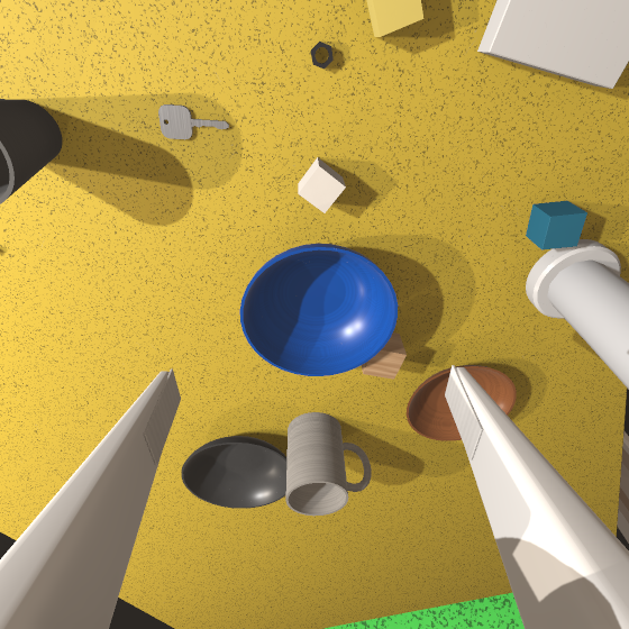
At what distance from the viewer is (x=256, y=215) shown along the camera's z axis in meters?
0.39

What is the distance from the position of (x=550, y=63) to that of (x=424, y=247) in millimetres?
178

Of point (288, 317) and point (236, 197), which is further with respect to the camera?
point (288, 317)

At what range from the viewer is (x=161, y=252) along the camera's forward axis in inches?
15.99

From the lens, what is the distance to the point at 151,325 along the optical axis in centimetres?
45.9

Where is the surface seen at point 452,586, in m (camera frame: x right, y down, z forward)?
(0.318, 0.630, 0.913)

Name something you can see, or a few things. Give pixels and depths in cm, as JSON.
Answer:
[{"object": "key", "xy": [182, 121], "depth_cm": 33.4}, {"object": "nut", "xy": [329, 55], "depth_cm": 30.6}, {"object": "mug", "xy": [319, 465], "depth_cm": 48.5}, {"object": "block", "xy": [320, 185], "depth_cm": 34.3}, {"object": "box", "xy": [562, 37], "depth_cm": 29.2}, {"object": "cube", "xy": [386, 359], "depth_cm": 45.0}]

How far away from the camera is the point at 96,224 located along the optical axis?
38.7 centimetres

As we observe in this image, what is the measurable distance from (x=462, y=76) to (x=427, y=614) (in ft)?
3.78

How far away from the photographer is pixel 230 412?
549 millimetres

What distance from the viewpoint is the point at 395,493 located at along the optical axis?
0.68 meters

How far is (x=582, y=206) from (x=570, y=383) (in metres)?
0.26

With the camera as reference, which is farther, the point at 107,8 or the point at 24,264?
the point at 24,264

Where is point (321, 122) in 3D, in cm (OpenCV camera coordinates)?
(0.6, -16.6, 34.2)

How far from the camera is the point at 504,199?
38.6 centimetres

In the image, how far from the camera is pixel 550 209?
0.38 meters

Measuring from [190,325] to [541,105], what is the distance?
409 mm

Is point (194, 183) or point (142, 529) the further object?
point (142, 529)
